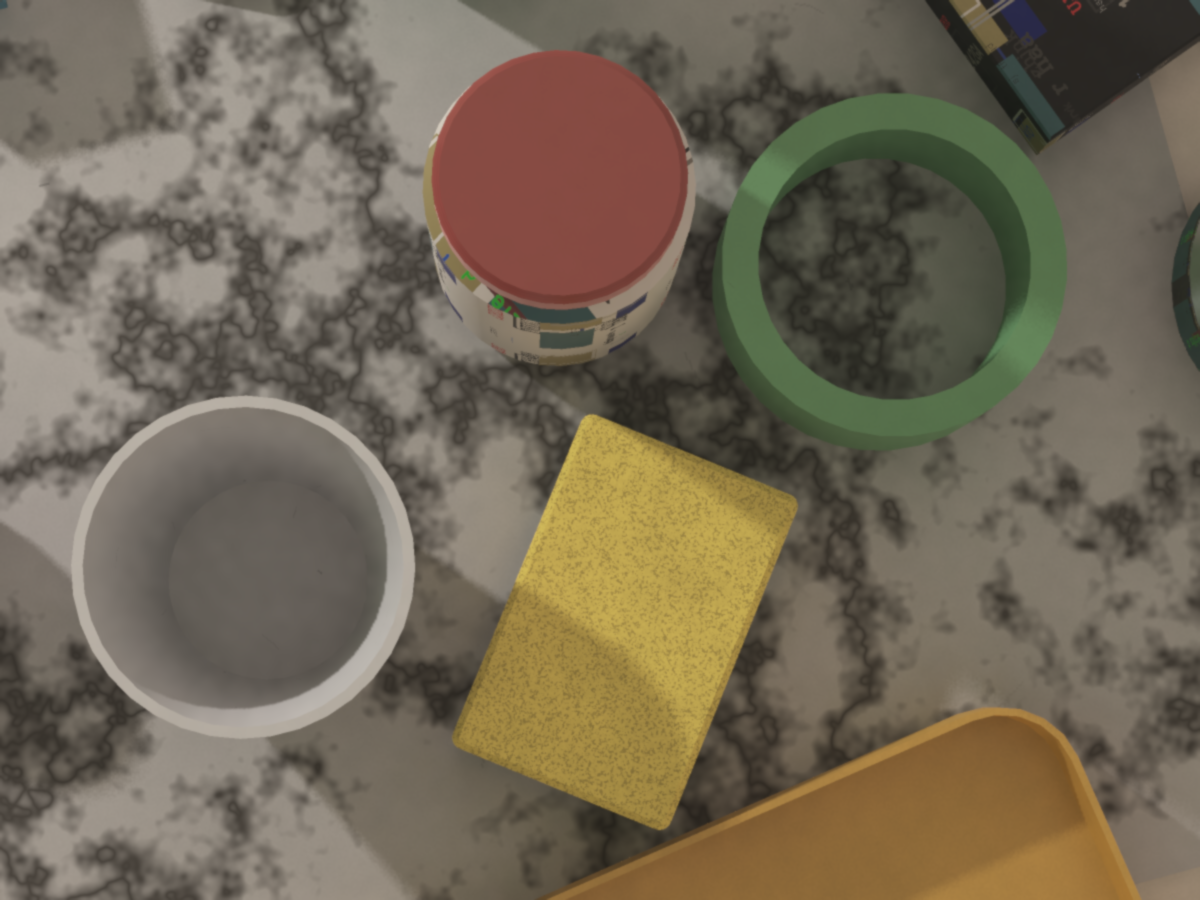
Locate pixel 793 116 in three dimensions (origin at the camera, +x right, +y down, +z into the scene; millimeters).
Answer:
(57, -98, 962)

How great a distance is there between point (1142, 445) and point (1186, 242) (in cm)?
6.1

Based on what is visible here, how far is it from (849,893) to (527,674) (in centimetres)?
11.6

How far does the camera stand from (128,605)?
898mm

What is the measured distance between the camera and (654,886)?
939mm

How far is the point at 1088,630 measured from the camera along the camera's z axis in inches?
37.44

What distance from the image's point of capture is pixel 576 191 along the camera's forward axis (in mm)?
830

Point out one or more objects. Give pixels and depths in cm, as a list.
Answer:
- sponge (625, 622): 91.3 cm
- cup (243, 567): 94.3 cm

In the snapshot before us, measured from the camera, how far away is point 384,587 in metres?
0.901

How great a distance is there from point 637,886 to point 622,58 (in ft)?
0.792

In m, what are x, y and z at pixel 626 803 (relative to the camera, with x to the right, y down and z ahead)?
(0.007, 0.098, 0.909)

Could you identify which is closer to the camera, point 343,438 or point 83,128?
point 343,438

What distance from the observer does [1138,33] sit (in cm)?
93.9

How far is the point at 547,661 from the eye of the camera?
0.911m

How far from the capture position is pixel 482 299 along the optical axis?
847 mm

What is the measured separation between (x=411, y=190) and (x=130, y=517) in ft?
0.444

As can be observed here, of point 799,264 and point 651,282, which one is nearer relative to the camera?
point 651,282

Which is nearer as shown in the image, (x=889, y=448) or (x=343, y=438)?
(x=343, y=438)
